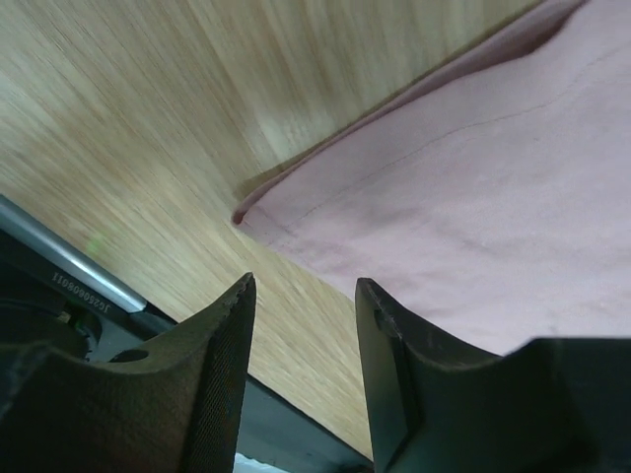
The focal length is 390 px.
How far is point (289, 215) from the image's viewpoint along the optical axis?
6.13 inches

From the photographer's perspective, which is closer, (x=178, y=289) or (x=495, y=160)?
(x=495, y=160)

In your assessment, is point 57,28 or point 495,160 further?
point 495,160

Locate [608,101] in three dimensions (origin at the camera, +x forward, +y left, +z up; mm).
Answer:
(126, -96, 45)

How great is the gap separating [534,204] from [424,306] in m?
0.083

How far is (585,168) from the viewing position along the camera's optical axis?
147 millimetres

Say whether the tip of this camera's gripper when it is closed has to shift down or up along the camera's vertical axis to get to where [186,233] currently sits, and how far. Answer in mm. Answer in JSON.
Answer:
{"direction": "up", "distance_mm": 21}

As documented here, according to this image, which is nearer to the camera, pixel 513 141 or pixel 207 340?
pixel 207 340

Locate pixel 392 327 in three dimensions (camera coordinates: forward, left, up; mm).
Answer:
(97, -19, -22)

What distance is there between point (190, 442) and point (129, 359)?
0.064 feet

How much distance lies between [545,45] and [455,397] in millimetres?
105

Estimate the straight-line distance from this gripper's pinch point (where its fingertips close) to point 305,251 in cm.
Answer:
2.1

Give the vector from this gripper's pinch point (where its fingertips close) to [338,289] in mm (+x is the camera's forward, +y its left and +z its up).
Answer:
(47, -15, -7)

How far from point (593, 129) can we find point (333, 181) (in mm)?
92

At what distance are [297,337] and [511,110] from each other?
0.560ft

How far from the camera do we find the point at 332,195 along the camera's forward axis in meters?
0.150

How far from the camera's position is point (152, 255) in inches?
6.73

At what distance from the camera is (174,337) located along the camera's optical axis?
9.0 cm

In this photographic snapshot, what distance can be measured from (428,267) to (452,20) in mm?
113

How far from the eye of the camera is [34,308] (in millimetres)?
168

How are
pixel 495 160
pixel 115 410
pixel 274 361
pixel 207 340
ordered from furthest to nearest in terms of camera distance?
pixel 274 361 > pixel 495 160 > pixel 207 340 > pixel 115 410

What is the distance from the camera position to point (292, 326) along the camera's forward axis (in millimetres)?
229

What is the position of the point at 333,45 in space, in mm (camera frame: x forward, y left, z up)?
(109, -5, 55)

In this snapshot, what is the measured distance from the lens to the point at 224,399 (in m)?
0.097

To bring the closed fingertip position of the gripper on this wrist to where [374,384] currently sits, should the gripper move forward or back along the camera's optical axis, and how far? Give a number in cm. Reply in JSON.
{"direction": "back", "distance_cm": 3.6}

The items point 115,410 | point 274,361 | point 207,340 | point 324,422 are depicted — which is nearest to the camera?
point 115,410

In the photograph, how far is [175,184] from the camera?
0.467 ft
